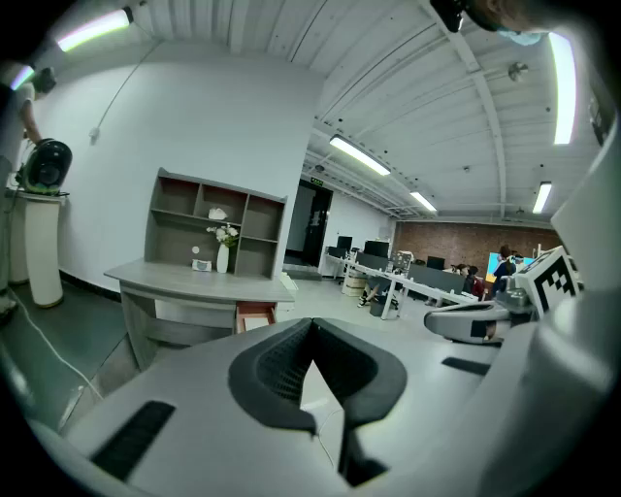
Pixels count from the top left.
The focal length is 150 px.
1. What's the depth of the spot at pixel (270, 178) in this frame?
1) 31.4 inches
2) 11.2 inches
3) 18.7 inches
1
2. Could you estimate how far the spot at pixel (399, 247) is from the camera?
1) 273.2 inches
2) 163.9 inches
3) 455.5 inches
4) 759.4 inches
2
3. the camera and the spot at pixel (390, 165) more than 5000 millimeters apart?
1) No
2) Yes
1
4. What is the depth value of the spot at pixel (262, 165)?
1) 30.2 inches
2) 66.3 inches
1
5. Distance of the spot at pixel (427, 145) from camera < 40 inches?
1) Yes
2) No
2
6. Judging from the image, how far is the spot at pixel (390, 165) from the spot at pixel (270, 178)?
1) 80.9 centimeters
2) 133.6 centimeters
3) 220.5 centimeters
3
